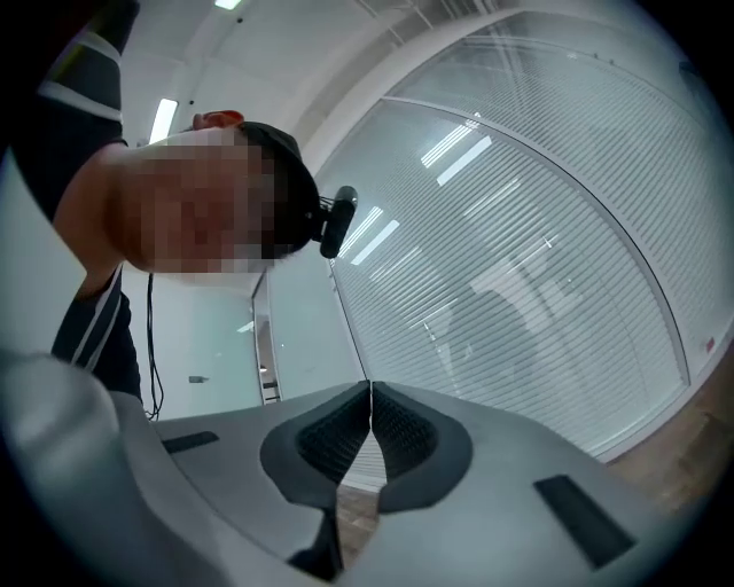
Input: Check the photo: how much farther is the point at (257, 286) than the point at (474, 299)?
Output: about 173.2 cm
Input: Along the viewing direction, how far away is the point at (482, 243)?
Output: about 48.7 cm
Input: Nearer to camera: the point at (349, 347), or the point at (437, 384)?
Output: the point at (437, 384)
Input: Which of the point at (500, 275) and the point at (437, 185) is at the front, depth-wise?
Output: the point at (500, 275)
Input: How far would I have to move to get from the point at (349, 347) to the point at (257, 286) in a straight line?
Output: about 211.0 cm
